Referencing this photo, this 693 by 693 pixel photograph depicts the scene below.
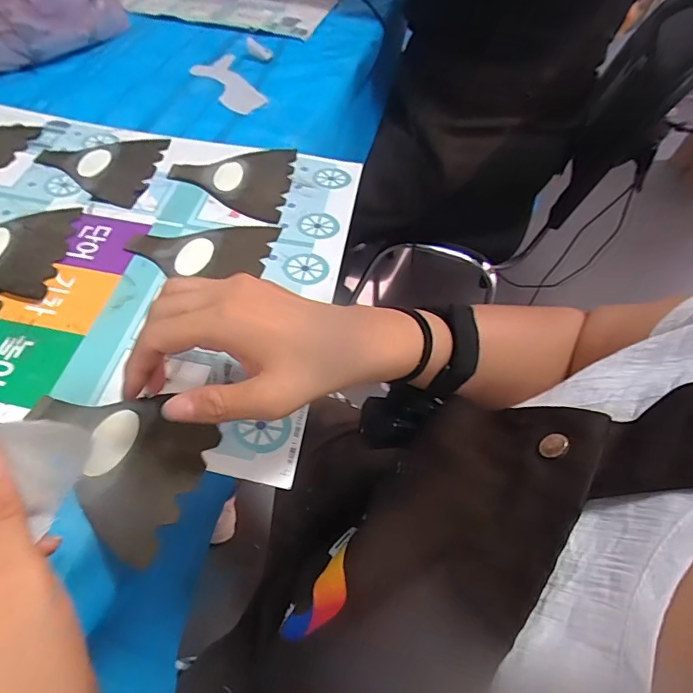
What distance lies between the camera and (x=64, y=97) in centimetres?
55.3

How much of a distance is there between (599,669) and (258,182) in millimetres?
471

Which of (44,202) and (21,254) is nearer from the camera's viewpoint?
(21,254)

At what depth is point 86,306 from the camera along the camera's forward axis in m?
0.35

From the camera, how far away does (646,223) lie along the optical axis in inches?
61.00

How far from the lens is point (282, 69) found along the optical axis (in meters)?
0.65

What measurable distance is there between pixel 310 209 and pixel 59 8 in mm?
450

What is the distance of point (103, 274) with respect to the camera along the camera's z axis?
0.38 metres

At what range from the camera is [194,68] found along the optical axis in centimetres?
62.6

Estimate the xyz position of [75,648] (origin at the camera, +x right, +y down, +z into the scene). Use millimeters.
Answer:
(-94, 104, 132)

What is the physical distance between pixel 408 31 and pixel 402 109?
0.484 ft

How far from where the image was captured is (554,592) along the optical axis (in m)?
0.18

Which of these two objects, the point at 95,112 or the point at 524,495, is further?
the point at 95,112

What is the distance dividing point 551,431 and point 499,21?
93.3 centimetres

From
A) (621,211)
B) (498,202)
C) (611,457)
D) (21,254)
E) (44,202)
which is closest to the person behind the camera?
(611,457)

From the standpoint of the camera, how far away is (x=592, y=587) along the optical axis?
176mm

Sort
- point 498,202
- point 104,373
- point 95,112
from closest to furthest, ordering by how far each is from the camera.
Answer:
point 104,373 → point 95,112 → point 498,202

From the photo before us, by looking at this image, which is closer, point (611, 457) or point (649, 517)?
point (649, 517)

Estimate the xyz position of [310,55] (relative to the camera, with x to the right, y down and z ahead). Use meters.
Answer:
(-0.061, -0.383, 0.683)

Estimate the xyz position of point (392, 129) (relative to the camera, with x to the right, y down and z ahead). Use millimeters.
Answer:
(61, -346, 842)

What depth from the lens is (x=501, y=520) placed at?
0.720 ft

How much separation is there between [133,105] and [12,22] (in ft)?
0.64

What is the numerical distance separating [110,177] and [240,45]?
0.35m
